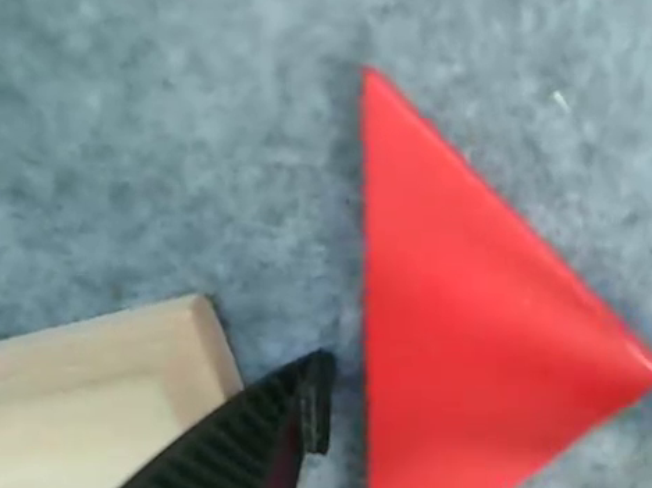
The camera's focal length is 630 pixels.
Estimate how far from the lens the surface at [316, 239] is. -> 11.0 centimetres
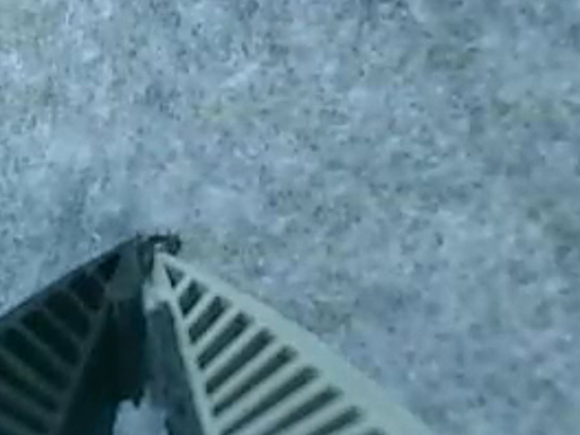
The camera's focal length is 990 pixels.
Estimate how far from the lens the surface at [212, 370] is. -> 10.2 centimetres
